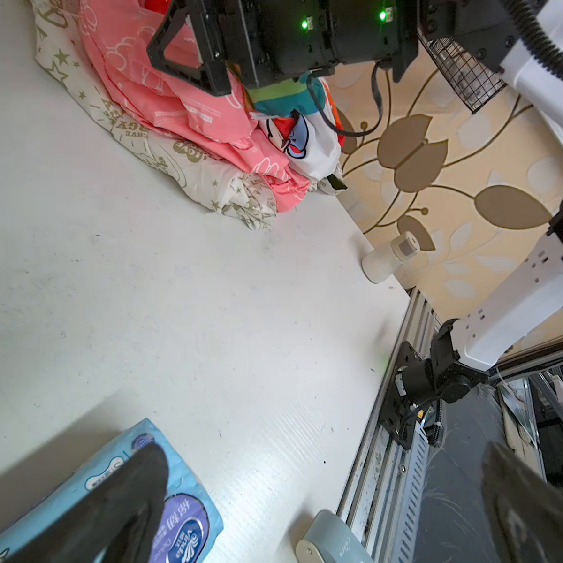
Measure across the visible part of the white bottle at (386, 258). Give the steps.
Physical size ≈ 11.8 cm
Edge pixels: (366, 274), (415, 237)
Size in the image = √((415 - 366)² + (274 - 237)²) = 61 px
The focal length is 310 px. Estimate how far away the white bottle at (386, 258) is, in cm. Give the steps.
Distance from the camera = focal length · physical size / size in the image = 310 · 11.8 / 61 = 60.0 cm
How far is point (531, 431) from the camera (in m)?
0.841
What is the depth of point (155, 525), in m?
0.086
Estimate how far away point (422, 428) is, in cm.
54.6
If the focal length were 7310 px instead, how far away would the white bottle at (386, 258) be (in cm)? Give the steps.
Distance from the camera = focal length · physical size / size in the image = 7310 · 11.8 / 61 = 1414.1 cm
